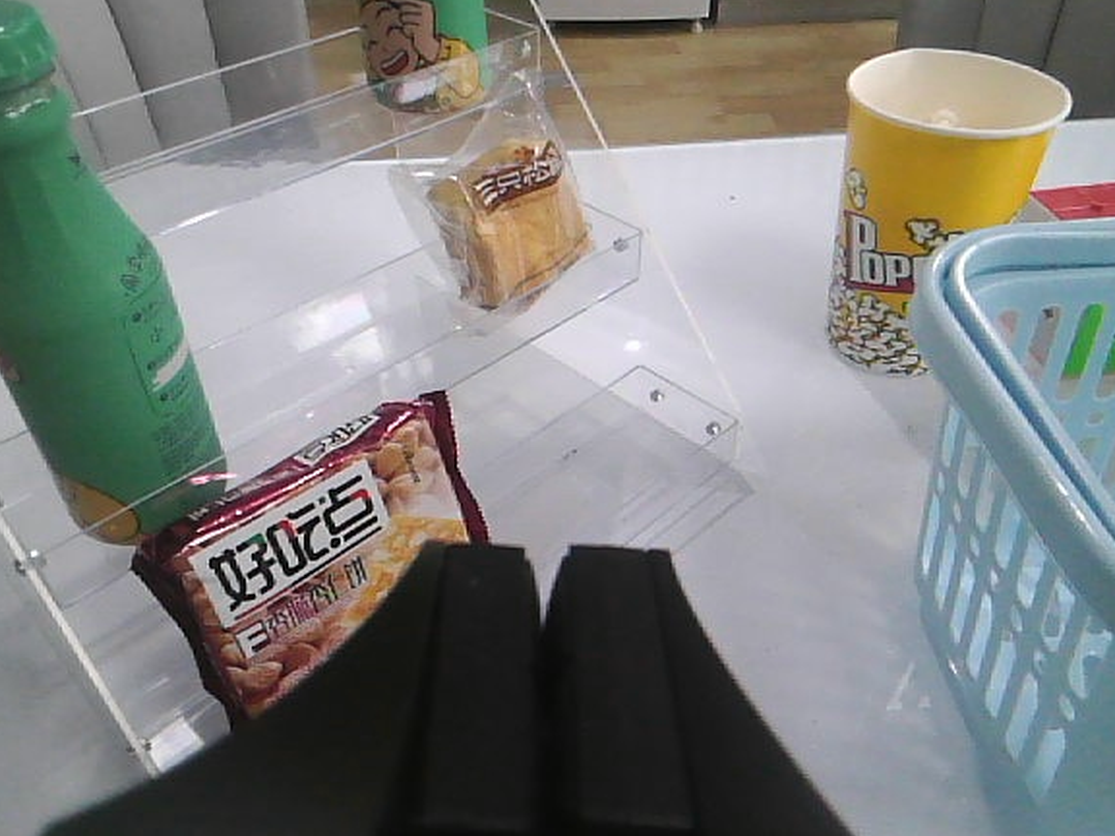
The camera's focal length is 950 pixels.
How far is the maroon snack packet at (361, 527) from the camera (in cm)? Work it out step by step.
Real size ≈ 13.3 cm
Edges: (186, 636), (457, 469)
Apparent size = √((457 − 186)² + (636 − 469)²) = 318 px
Distance = focal length × real size ÷ apparent size = 950 × 13.3 ÷ 318 = 39.7 cm
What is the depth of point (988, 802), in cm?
40.5
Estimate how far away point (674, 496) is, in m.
0.548
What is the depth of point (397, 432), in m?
0.406
